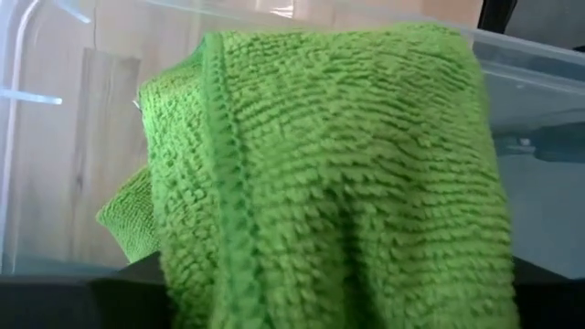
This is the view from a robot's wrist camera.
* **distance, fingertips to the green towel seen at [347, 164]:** 2 in
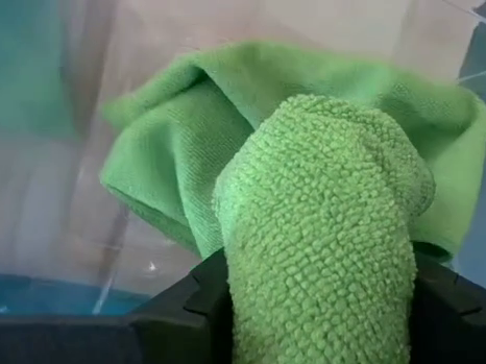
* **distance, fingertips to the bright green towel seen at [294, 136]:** 2 in
